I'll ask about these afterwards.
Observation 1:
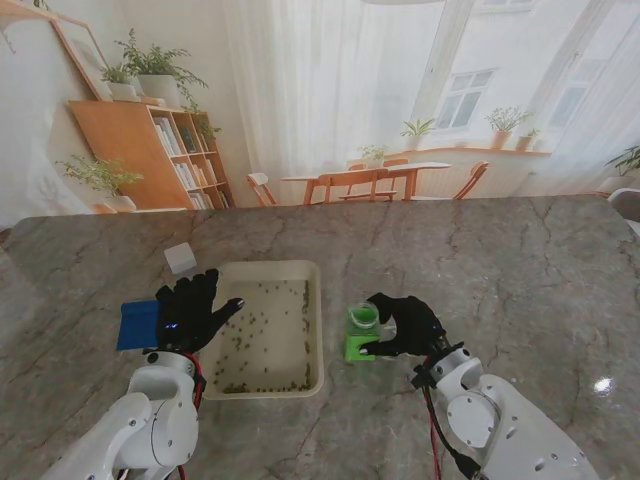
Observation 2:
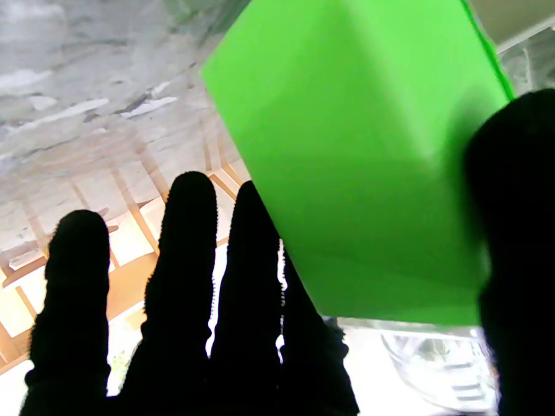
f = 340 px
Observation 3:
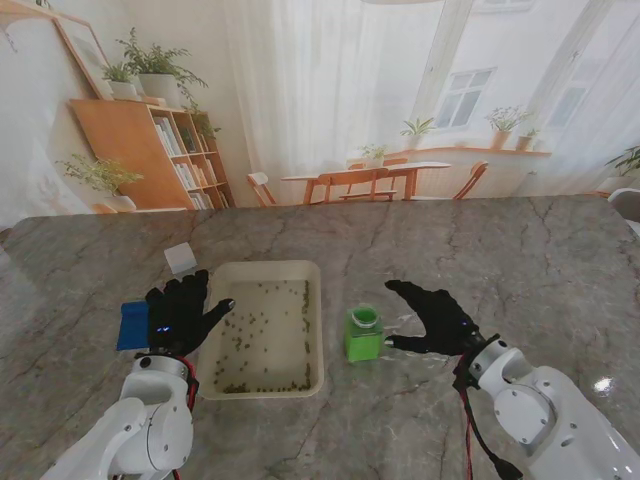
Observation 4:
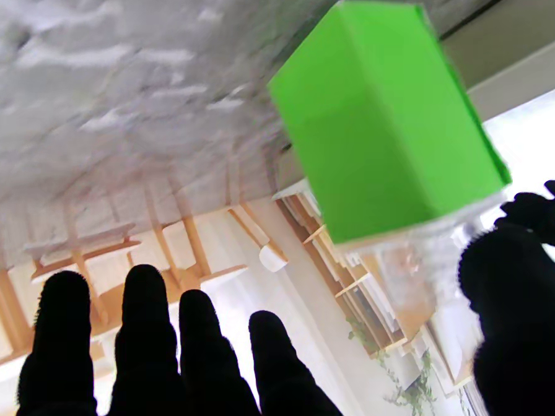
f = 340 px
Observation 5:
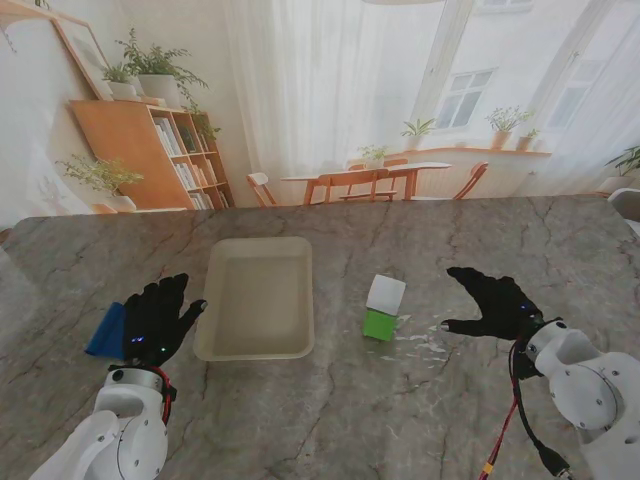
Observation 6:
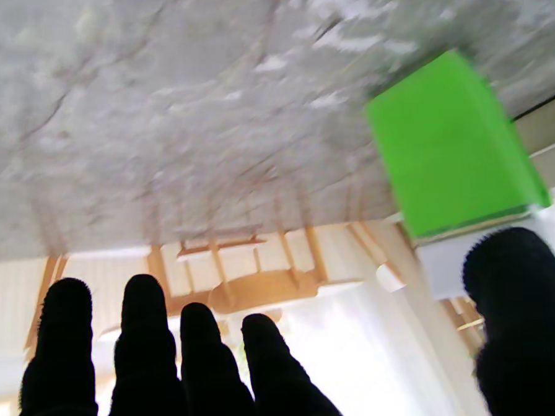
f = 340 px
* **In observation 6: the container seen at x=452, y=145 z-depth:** 19 cm
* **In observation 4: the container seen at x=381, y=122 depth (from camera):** 14 cm
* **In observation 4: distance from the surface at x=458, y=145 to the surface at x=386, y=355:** 56 cm
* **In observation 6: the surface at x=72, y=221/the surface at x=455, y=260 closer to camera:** The surface at x=455, y=260
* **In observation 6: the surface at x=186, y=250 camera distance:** 54 cm
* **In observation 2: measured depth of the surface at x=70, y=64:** 8 cm
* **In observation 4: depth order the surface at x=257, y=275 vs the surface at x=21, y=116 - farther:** The surface at x=257, y=275
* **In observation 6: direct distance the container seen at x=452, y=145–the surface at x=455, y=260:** 6 cm
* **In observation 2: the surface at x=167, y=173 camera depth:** 34 cm
